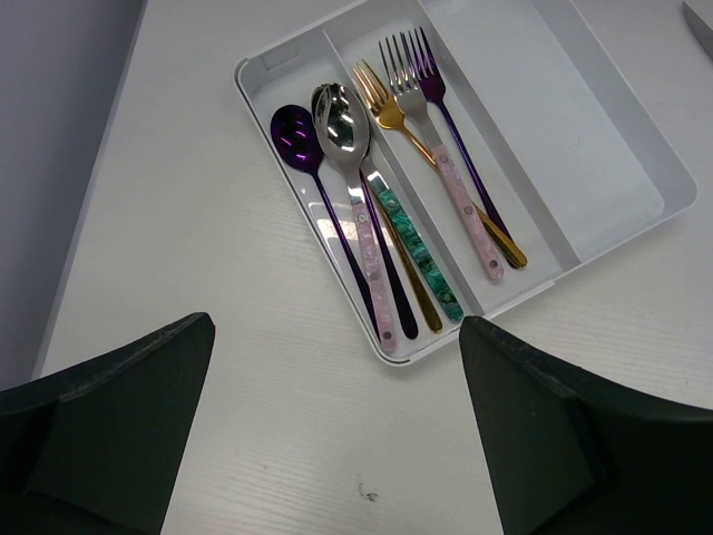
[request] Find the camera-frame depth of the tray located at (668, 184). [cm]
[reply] 33.4 centimetres
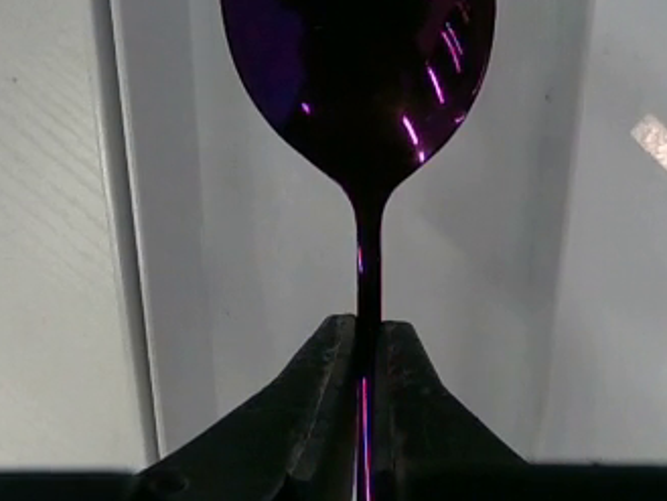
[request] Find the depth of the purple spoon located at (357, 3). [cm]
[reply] 12.5 centimetres
